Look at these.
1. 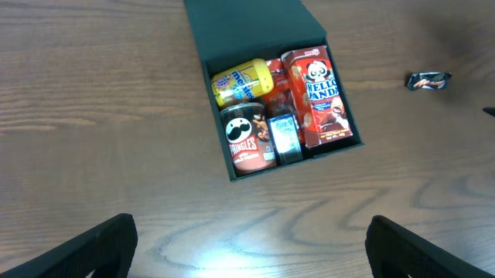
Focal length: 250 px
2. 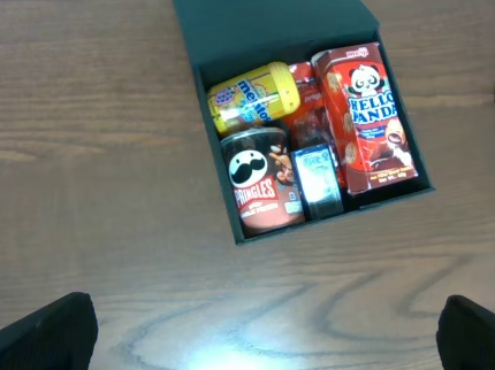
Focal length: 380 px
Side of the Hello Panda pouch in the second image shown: right.
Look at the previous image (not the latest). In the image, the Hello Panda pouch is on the right.
